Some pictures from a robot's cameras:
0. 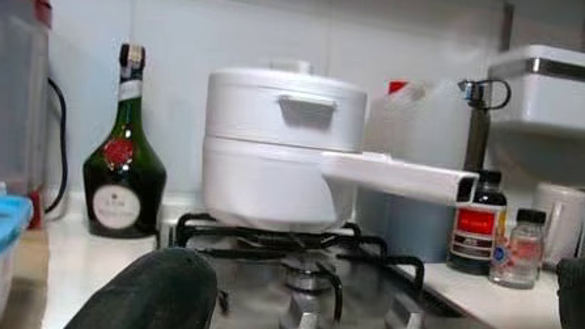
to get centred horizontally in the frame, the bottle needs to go left.
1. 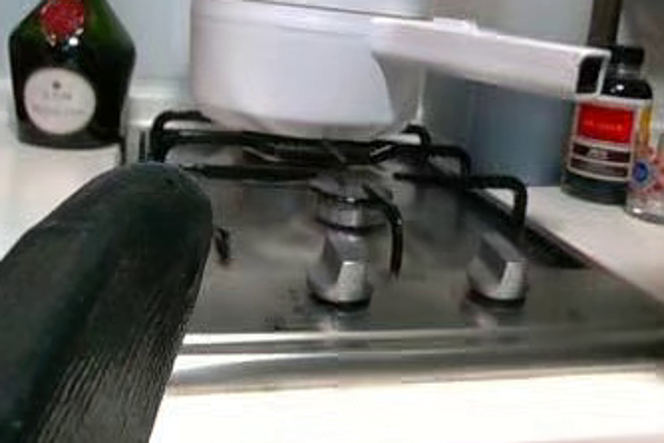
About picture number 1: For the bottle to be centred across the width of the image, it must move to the left.
